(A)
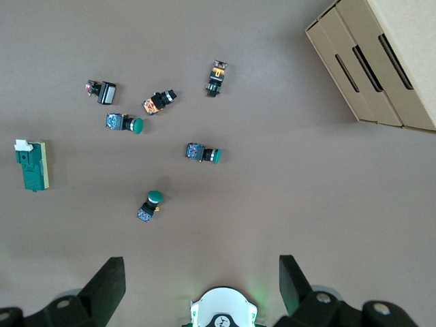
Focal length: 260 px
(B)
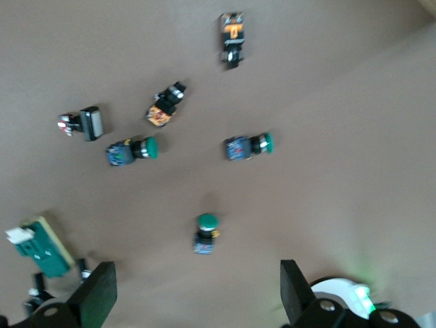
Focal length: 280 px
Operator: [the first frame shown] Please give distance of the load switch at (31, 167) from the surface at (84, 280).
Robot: 354 millimetres
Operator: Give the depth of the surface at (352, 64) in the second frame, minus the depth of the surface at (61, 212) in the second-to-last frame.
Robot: -235 millimetres
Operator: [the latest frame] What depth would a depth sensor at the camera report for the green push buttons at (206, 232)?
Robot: 539 millimetres
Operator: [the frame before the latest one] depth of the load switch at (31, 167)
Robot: 639 millimetres
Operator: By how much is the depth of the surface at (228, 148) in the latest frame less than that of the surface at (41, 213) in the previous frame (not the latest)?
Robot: 230 millimetres
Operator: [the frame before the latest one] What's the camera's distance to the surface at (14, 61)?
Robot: 615 millimetres
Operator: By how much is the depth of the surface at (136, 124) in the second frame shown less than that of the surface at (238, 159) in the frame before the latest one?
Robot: 178 millimetres
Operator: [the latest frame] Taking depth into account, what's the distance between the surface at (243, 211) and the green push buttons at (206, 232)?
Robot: 82 millimetres
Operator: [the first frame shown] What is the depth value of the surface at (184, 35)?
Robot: 586 millimetres
